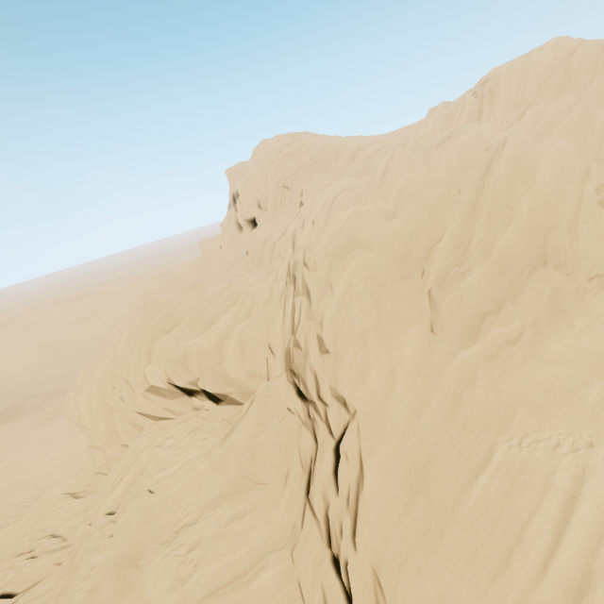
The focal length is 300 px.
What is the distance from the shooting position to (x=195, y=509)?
11.7 meters

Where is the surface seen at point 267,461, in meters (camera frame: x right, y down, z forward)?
(-1.41, 6.54, 12.35)

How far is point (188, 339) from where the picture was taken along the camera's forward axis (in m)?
13.4

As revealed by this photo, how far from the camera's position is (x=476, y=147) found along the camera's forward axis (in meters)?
13.2

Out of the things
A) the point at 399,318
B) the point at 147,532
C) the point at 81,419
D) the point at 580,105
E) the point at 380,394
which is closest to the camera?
the point at 380,394

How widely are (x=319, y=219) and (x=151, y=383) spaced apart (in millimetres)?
10800

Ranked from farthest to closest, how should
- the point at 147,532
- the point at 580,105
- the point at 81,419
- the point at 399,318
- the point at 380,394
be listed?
the point at 81,419
the point at 580,105
the point at 147,532
the point at 399,318
the point at 380,394

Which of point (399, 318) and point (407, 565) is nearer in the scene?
point (407, 565)

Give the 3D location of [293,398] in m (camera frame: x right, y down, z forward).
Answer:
(-0.37, 3.95, 12.34)

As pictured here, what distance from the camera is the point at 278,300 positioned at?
13367 millimetres

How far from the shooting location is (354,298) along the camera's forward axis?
30.5ft

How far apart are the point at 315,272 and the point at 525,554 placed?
339 inches

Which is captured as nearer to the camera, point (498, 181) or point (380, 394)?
point (380, 394)

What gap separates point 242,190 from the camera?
74.7 ft

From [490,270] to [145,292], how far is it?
16390mm

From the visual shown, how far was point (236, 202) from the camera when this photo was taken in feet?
80.7

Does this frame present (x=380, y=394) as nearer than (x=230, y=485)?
Yes

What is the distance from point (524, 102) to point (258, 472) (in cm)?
2156

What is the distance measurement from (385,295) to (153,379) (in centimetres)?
1124

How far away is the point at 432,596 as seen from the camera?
654 centimetres

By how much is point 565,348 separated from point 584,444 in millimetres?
3102

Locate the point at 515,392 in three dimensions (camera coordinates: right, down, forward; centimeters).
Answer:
(602, 254, 850)

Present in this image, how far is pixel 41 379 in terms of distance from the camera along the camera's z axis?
200ft
